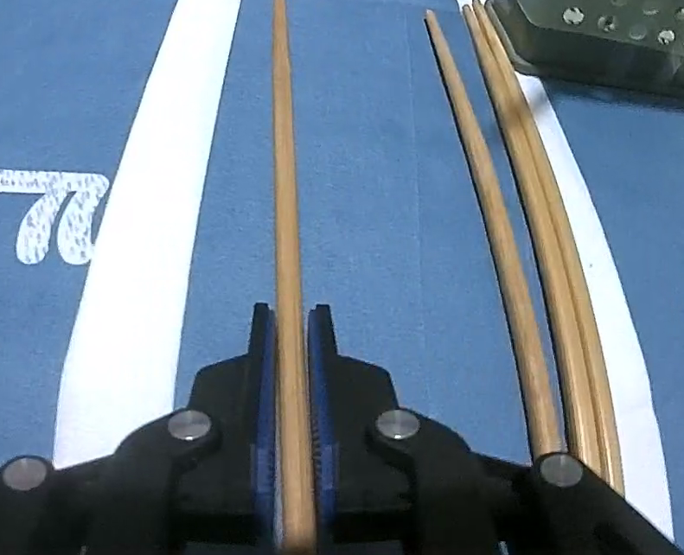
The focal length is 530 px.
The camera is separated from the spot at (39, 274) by 0.130 m.
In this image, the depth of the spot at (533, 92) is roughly 0.201 m.
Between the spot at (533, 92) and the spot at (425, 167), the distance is 0.073 m.
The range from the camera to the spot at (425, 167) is 0.170 m.
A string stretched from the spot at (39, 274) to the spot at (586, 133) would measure 0.201 m.
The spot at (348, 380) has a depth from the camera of 0.093 m.
